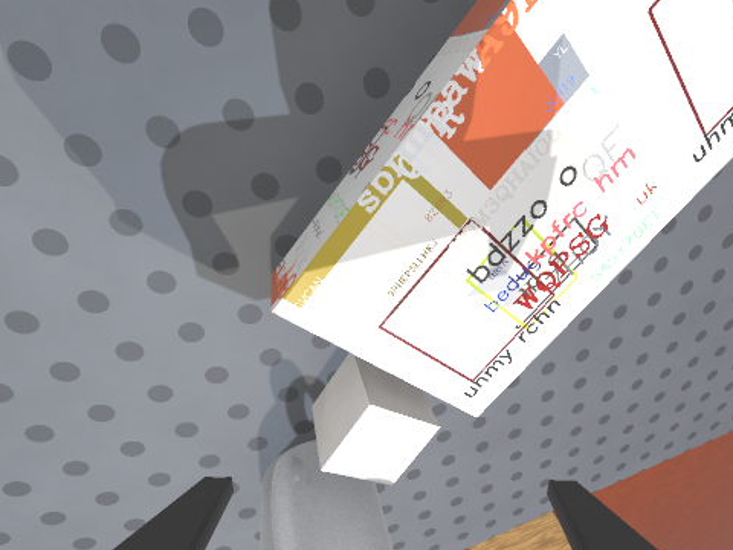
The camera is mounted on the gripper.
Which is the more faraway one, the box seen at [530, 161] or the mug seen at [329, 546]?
The farther one is the mug.

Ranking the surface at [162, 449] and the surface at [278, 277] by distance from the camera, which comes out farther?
The surface at [162, 449] is deeper.

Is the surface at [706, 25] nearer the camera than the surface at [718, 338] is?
Yes.

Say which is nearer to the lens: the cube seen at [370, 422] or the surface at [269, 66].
It looks like the surface at [269, 66] is nearer.

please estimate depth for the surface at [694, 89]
It's about 15.3 centimetres away.

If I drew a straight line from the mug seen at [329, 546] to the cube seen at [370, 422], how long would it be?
Estimated: 6.3 centimetres.

